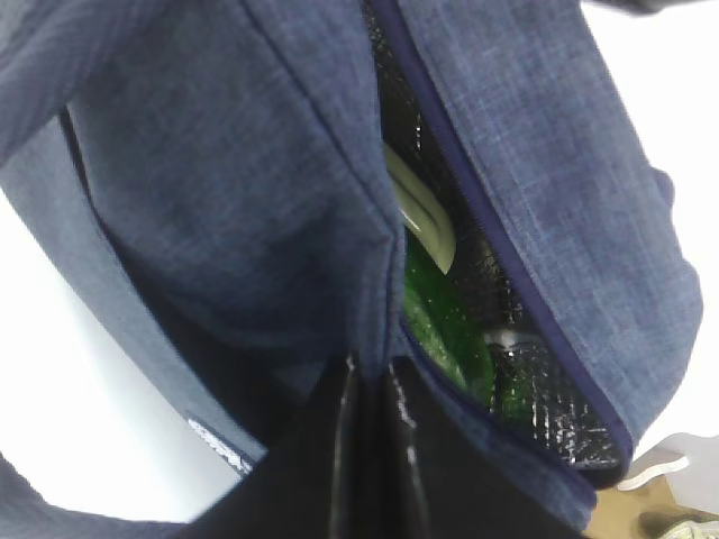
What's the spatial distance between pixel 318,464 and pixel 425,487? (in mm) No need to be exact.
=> 15 mm
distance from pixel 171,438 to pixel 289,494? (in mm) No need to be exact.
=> 179 mm
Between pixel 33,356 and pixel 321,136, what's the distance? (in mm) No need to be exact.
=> 172 mm
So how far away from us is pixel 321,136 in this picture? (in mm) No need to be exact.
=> 102 mm
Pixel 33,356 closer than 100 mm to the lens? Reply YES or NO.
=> NO
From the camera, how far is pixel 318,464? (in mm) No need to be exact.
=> 77 mm
